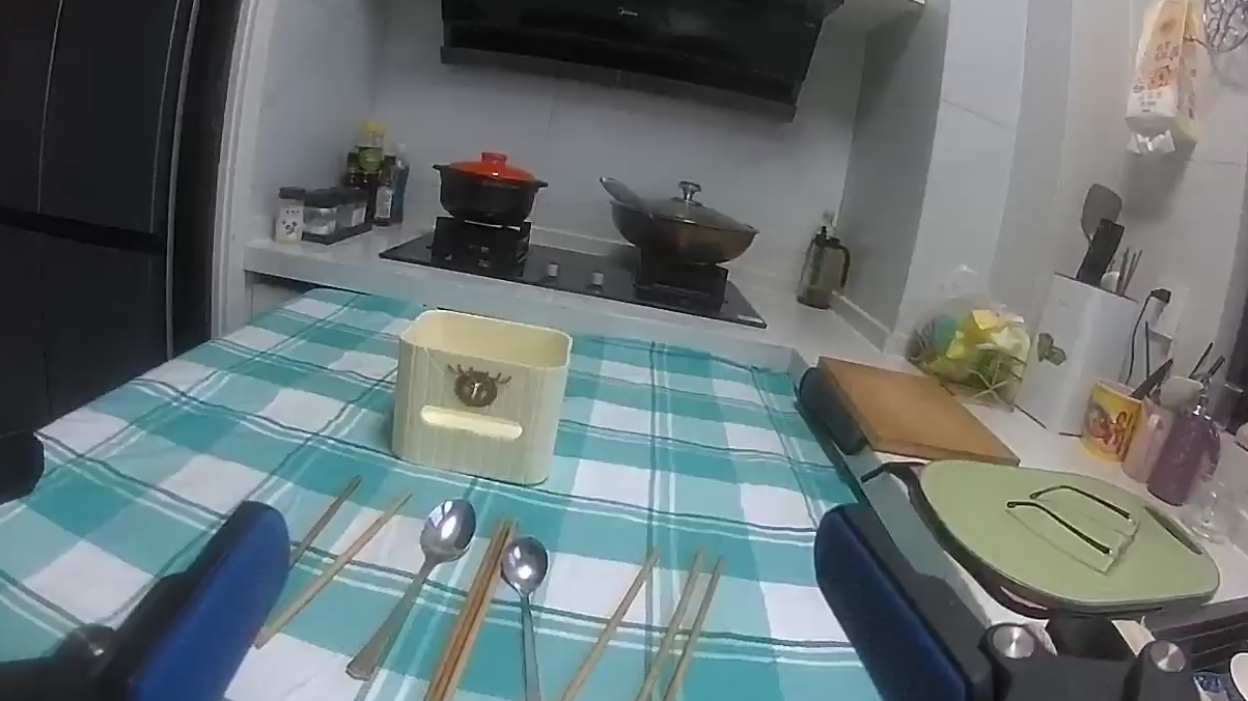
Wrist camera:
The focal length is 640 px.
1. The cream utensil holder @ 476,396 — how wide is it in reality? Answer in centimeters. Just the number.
15.6
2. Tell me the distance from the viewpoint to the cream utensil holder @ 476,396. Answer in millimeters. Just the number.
578
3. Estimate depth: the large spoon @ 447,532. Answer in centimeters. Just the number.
48.0
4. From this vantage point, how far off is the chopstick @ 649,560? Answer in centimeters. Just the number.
50.9
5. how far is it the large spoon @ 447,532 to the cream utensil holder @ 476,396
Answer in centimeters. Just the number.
13.9
